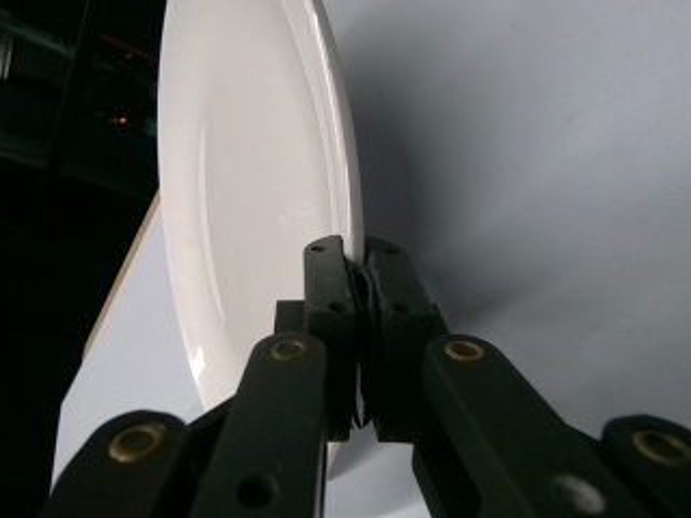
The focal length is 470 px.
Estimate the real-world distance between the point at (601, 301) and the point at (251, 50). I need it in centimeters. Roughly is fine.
Roughly 16 cm
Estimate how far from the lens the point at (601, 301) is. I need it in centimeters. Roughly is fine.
Roughly 10 cm
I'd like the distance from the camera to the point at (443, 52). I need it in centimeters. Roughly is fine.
Roughly 15 cm
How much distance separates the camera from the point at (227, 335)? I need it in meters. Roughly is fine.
Roughly 0.23 m
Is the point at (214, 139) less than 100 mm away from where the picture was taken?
No
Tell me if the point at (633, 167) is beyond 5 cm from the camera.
Yes
